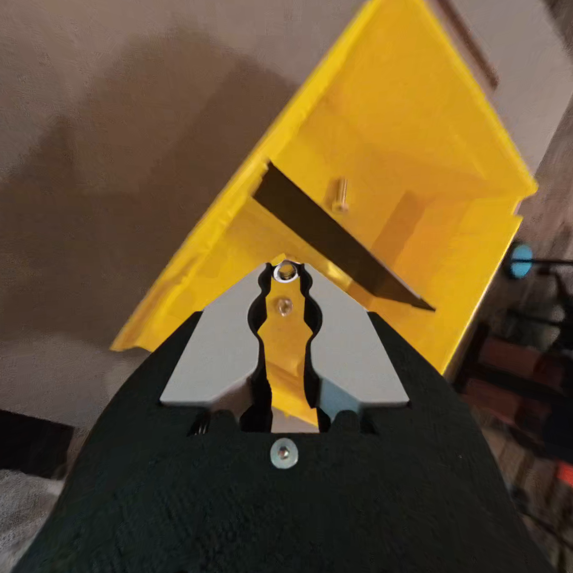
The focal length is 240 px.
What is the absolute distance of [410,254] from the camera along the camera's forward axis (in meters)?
0.284

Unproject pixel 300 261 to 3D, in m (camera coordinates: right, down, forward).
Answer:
(0.015, -0.026, 0.253)

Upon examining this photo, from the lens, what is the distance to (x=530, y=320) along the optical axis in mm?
1590

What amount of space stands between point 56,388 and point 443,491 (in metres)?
0.262

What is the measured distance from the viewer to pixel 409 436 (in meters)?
0.056

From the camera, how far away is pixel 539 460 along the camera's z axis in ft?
6.083

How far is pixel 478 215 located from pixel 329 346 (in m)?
0.266

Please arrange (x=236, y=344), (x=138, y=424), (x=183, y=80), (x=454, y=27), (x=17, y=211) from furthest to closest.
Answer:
(x=454, y=27) → (x=183, y=80) → (x=17, y=211) → (x=236, y=344) → (x=138, y=424)

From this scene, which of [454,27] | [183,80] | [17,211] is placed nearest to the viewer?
[17,211]

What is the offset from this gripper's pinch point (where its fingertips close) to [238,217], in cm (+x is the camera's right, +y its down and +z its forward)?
(-4.5, -5.1, 7.1)

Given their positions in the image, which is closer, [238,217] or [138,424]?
[138,424]

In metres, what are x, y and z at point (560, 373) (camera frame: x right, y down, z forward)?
(1.382, 0.440, 1.215)

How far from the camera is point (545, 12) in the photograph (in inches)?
14.39

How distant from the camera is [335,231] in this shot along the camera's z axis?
0.193 m

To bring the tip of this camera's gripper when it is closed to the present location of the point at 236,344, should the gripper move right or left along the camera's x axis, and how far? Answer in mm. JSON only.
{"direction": "left", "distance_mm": 17}

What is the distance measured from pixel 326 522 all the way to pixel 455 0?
520 mm

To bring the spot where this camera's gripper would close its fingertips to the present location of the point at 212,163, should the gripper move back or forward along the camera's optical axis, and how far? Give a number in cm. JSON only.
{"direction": "forward", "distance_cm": 6.4}

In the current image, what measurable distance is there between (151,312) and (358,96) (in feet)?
0.853

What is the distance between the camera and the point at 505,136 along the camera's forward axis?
0.202 meters

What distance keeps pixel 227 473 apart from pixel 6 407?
0.247 metres

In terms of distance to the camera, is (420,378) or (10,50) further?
(10,50)

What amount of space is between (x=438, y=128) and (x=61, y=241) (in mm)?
332

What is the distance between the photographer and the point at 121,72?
0.188 metres

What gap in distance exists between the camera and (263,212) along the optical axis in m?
0.231

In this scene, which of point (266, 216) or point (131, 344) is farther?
point (266, 216)

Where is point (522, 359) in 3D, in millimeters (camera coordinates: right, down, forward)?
(1223, 376, 1245)

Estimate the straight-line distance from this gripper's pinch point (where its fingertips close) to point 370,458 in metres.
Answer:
0.116
